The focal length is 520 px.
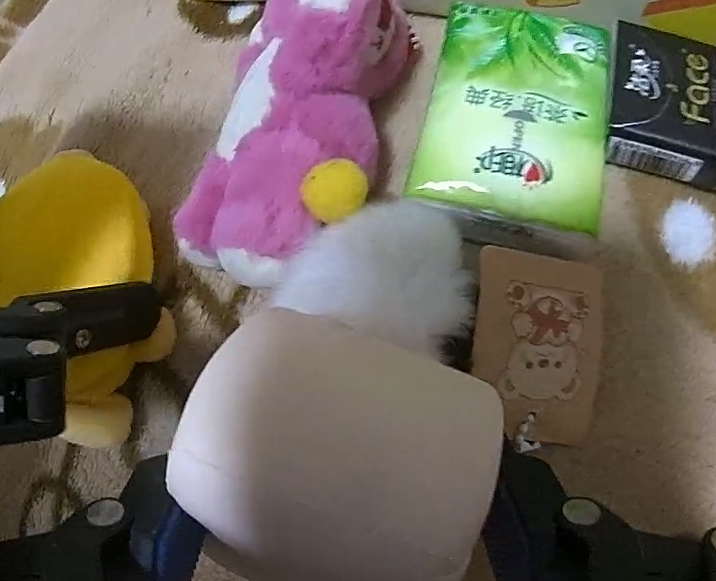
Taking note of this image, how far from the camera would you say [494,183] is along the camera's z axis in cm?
12.7

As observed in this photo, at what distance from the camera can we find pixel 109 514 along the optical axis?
0.074m

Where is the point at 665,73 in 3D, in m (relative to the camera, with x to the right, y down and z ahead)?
(0.094, -0.065, 0.129)

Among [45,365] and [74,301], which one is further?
[74,301]

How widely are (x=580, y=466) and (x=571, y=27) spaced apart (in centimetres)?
12.9

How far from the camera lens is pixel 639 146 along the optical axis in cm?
13.2

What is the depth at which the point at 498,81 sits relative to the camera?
0.439ft

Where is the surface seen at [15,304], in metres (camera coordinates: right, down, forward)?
(-0.089, 0.004, 0.115)

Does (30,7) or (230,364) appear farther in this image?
(30,7)

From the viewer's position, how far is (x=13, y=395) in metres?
0.089

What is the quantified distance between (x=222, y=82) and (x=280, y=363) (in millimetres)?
164

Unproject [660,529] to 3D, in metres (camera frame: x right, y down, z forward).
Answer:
(0.083, 0.066, 0.114)

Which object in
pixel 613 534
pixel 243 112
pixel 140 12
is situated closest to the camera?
pixel 613 534

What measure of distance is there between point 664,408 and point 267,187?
0.408 ft

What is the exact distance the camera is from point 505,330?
0.416ft

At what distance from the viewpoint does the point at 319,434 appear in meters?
0.075

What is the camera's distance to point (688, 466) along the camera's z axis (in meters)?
0.118

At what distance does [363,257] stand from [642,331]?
3.31 inches

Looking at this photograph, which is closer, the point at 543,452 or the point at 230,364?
the point at 230,364

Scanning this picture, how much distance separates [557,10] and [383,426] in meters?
0.152

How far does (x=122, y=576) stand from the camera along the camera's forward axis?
0.212 ft

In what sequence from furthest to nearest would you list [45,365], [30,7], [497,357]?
[30,7], [497,357], [45,365]

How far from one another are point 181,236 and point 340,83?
7.0 centimetres
